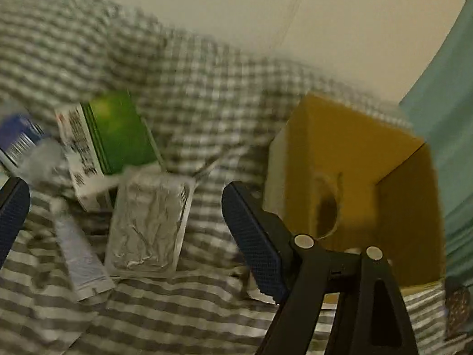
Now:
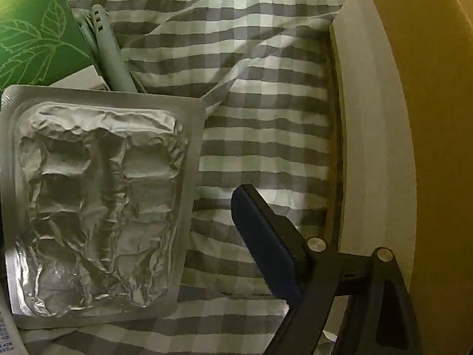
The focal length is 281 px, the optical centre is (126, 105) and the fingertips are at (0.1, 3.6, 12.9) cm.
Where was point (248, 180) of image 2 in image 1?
[212, 219]
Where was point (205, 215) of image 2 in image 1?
[189, 235]
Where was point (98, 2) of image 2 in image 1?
[143, 115]
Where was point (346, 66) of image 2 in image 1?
[270, 170]
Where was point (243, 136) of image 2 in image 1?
[212, 198]
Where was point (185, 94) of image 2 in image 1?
[186, 175]
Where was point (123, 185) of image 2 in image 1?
[163, 209]
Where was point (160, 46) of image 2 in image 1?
[174, 147]
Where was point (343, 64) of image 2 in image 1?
[270, 168]
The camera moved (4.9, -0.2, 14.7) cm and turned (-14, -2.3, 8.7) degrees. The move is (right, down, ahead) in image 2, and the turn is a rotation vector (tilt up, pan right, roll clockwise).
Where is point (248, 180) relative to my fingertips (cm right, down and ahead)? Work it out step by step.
In image 1: (212, 219)
Lens distortion: too large to triangulate
Depth: about 12.9 cm
Right of the camera: about 6.2 cm
Down from the camera: about 3.8 cm
Offset = (right, down, depth) - fingertips = (6.2, 3.8, 12.9) - (0.1, 3.6, 12.9) = (6.1, 0.2, 0.0) cm
If I closed now, would that point be between the fingertips? no
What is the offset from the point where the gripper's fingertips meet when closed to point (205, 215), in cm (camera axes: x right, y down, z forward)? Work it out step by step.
In image 1: (189, 235)
Lens distortion: too large to triangulate
Depth: about 12.8 cm
Right of the camera: about 4.0 cm
Down from the camera: about 5.5 cm
Offset = (right, down, depth) - fingertips = (4.0, 5.5, 12.8) - (0.1, 3.6, 12.9) = (3.9, 1.9, -0.1) cm
If I closed now, would that point be between the fingertips? maybe
